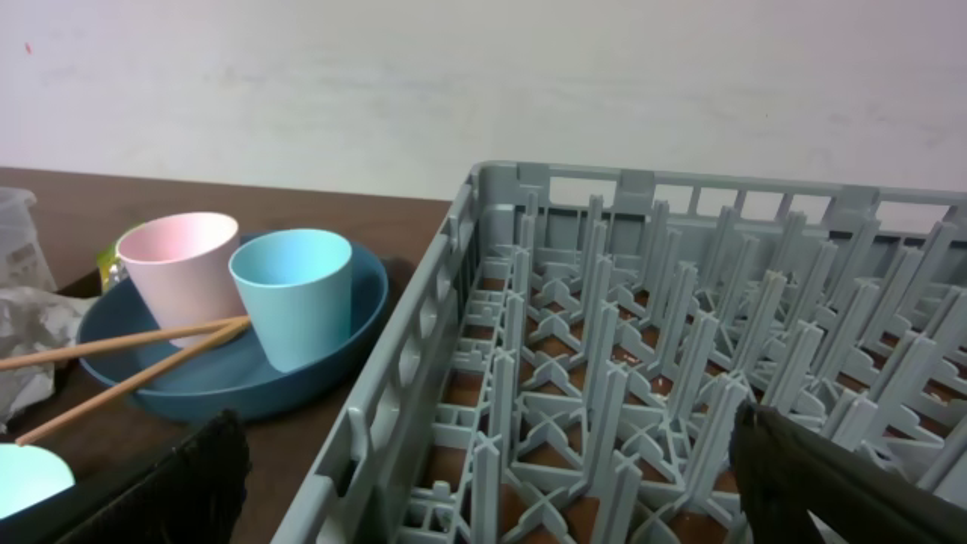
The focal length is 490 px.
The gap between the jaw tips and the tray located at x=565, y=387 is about 24.0 cm.
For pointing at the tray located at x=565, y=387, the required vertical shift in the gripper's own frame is down.
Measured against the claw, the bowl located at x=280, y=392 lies left.
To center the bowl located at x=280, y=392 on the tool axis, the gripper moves 11.6 cm to the left and 11.1 cm down.
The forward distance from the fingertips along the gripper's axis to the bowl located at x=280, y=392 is 15.6 cm.
